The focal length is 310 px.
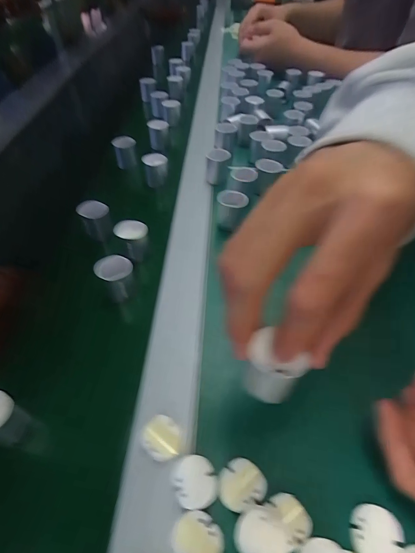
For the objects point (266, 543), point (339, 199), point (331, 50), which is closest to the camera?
point (339, 199)

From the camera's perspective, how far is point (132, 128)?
1.431 metres

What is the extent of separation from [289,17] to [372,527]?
990 mm

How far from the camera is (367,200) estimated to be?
0.115 meters

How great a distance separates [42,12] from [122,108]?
0.410 meters

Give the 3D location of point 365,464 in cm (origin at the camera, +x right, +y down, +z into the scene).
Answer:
(10.4, 12.4, 20.1)

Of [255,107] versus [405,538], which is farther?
[255,107]

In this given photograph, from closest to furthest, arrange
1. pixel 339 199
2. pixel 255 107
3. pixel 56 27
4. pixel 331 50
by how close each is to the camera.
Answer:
pixel 339 199
pixel 255 107
pixel 331 50
pixel 56 27

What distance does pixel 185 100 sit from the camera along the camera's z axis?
2.266ft

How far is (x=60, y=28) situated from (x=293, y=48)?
1095 mm

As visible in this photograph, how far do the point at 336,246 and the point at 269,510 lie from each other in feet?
0.539

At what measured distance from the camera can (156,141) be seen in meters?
0.493

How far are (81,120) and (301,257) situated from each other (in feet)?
5.166

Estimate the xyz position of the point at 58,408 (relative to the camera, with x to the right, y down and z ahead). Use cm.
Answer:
(-13.9, 12.4, 28.6)

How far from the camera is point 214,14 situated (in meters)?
1.291

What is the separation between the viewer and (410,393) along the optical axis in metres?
0.196

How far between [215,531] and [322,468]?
0.263ft

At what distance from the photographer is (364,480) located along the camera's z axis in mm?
195

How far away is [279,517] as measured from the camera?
0.180 metres

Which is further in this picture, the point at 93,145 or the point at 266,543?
the point at 93,145

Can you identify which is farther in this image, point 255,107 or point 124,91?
point 124,91

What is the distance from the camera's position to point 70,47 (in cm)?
134.4

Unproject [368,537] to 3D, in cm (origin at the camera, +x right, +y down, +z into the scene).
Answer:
(9.2, 14.9, 17.4)
